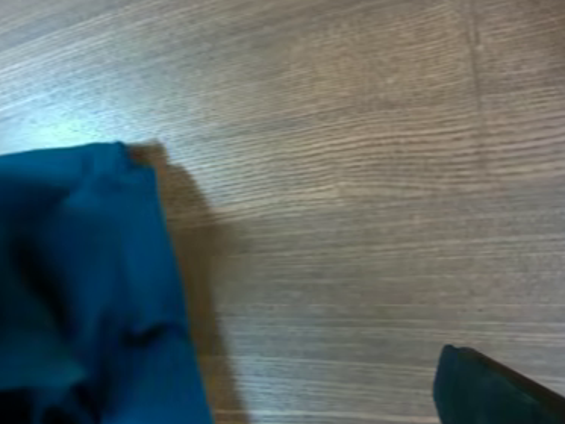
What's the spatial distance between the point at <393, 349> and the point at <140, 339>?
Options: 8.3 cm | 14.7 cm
14.7 cm
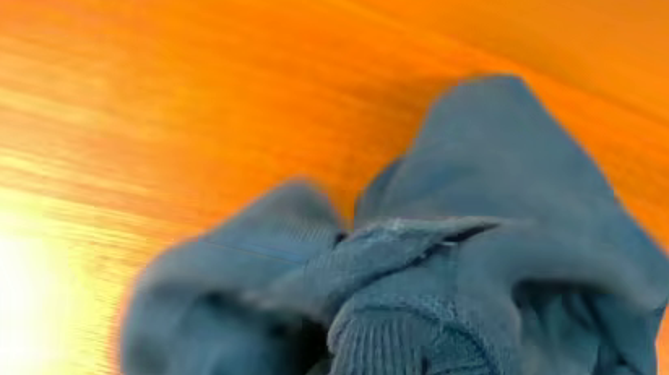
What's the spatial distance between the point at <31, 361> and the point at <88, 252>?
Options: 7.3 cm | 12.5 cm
7.3 cm
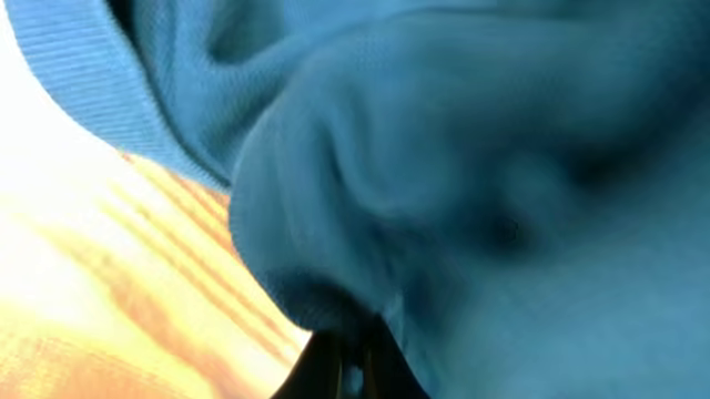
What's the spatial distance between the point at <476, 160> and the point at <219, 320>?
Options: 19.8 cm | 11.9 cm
11.9 cm
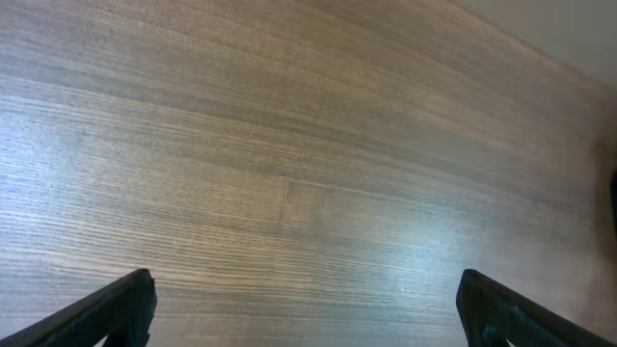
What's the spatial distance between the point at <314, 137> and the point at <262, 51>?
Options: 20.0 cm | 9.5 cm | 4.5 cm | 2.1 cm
9.5 cm
